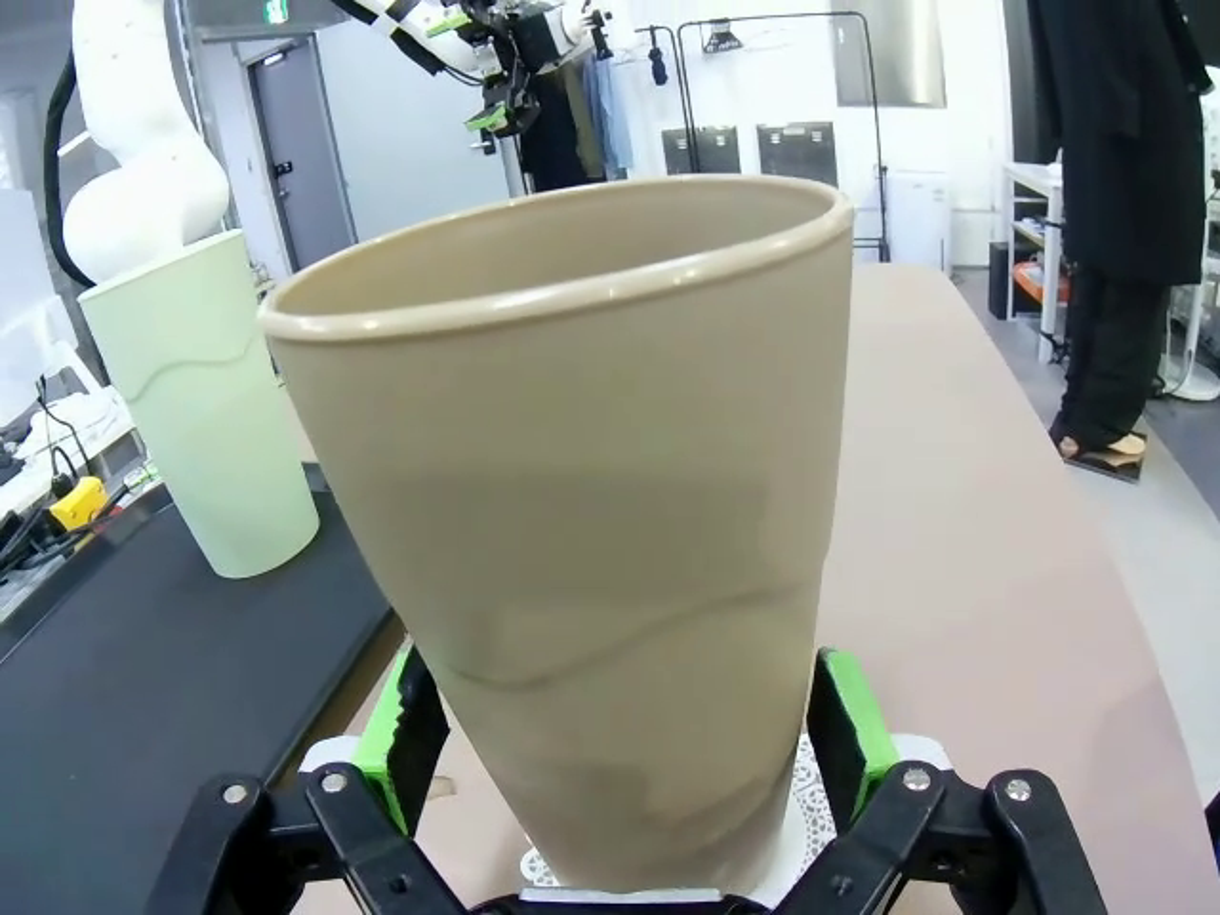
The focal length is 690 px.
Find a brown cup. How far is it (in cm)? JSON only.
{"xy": [569, 395], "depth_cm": 6.2}
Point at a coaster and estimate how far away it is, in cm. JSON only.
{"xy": [807, 833], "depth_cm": 16.1}
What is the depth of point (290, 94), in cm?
375.6
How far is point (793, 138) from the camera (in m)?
3.319
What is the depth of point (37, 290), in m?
0.979
